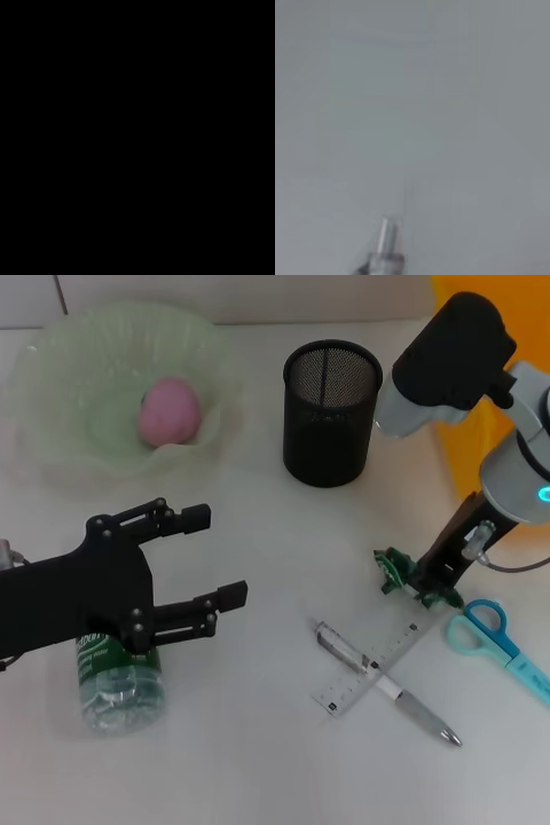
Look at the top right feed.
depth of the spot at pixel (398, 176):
22.8cm
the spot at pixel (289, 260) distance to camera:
22.8cm
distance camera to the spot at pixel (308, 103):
23.7cm
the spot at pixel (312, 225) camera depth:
22.9cm
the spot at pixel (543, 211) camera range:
22.0cm
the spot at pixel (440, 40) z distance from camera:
23.5cm
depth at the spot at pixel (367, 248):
22.5cm
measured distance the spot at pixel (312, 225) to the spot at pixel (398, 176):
3.0cm
